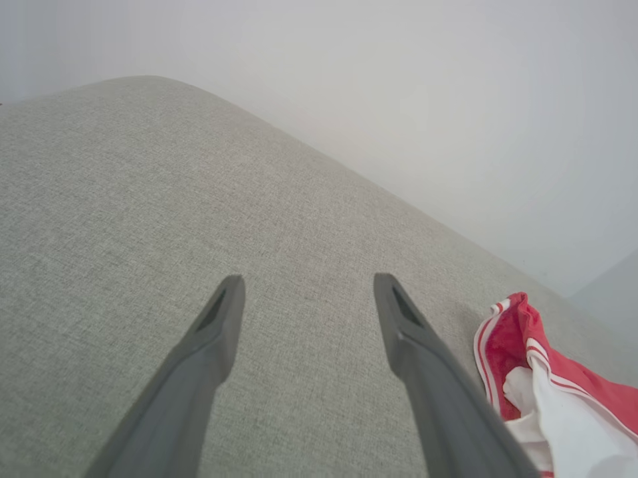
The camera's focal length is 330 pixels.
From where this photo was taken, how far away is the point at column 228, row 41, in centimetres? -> 61.0
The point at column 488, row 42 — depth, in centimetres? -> 55.1
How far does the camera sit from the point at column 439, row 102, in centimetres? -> 61.1
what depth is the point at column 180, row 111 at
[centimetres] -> 38.7
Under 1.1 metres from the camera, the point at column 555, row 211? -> Yes.
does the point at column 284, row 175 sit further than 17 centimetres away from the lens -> Yes.
